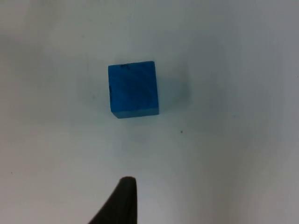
Estimate the camera's range to the point at x=186, y=44. (in mm) Return JSON.
Answer: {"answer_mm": 351}
How much distance separates the camera from the block located at x=133, y=89? (in mm) Return JSON.
Answer: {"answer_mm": 296}
How much distance separates the camera from the point at x=81, y=78? (in mm) Return JSON.
Answer: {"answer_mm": 352}
How far is the block located at x=133, y=89 from the point at x=42, y=99? (in mm) Return JSON.
Answer: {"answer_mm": 127}
what depth is the point at x=42, y=99 at
(in mm) Return JSON.
Answer: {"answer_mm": 350}
Camera-to-point at x=65, y=125 range? (in mm) Return JSON.
Answer: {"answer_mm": 344}
Tell me how far into the scene the point at x=192, y=38 sits, measured from the camera. (in mm) Return JSON.
Answer: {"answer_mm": 352}
